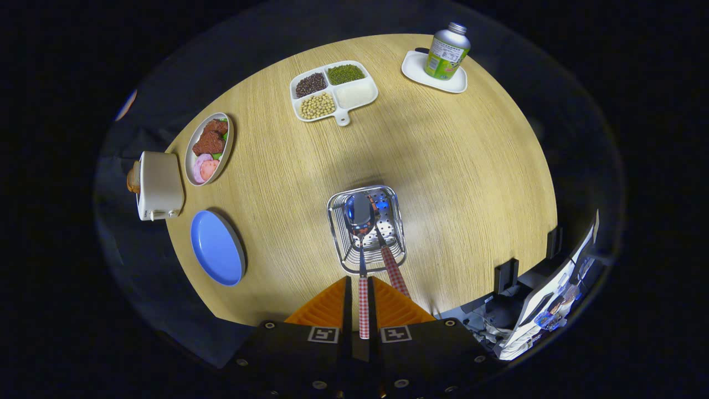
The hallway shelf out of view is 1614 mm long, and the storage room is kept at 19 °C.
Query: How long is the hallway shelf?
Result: 1614 mm
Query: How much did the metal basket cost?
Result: Can't tell from the photo.
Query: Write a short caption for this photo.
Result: A gripper reaches over a wooden table holding a wire basket of utensils, dishes and a bottle.
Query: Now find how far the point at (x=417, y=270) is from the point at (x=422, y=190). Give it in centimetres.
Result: Approximately 15.2 centimeters
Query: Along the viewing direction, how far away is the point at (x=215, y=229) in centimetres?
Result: Approximately 31.6 centimeters
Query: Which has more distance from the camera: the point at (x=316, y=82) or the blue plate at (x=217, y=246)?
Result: The blue plate at (x=217, y=246)
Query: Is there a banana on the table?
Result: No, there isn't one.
